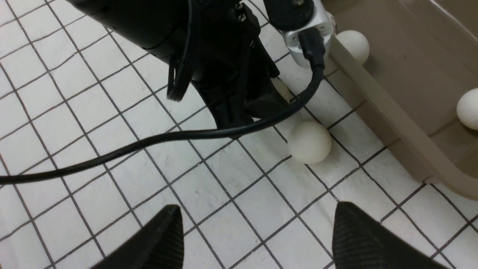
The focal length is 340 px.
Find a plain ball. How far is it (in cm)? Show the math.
Location: (309, 142)
Edges: (290, 133), (329, 152)
Span in the image = √((329 − 290)² + (152 − 133)²) = 43 px
Actual span ≈ 4.0 cm
Distance = focal length × actual span / span in the image = 340 × 4.0 / 43 = 31.6 cm
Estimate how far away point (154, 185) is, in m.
0.322
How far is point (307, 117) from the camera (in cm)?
34.6
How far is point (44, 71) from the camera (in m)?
0.375
